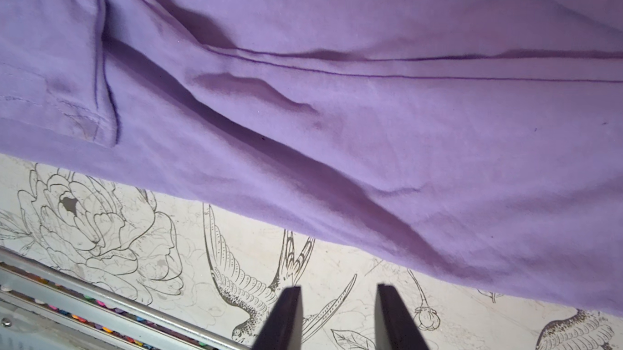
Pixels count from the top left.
Q1. How far would the fingers have to move in a straight line to touch the lavender cloth at (459, 70)?
A1. 12.3 cm

